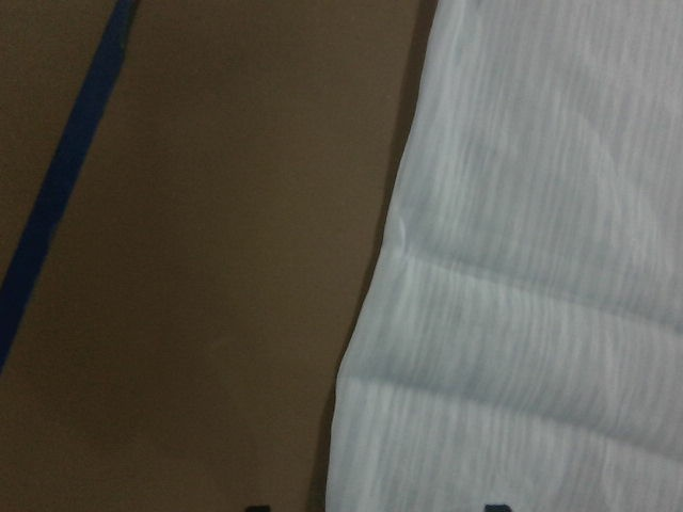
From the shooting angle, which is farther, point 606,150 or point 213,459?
point 606,150

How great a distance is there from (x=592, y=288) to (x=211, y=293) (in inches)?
5.06

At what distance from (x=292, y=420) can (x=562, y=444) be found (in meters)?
0.09

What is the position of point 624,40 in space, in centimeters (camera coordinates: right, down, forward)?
(10.4, -8.1, 18.2)

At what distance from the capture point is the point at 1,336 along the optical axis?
0.15 meters

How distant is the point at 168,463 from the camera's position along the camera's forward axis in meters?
0.15

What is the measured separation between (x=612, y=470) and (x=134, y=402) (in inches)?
6.14

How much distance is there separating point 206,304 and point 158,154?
53mm

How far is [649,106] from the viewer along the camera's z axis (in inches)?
7.08

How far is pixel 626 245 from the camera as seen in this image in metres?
0.17

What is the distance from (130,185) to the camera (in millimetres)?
163

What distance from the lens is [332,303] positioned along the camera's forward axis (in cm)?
16.4

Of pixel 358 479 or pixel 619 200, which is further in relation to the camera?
pixel 619 200

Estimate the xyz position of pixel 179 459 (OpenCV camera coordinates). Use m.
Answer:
(-0.051, 0.063, 0.155)

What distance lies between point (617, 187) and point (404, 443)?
11.5cm

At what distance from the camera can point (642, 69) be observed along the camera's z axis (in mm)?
181

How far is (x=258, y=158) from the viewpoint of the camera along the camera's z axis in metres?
0.17

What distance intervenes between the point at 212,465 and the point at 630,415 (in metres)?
0.14

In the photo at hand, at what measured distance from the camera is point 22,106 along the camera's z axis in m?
0.16

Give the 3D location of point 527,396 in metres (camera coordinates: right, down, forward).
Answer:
(0.061, 0.045, 0.163)
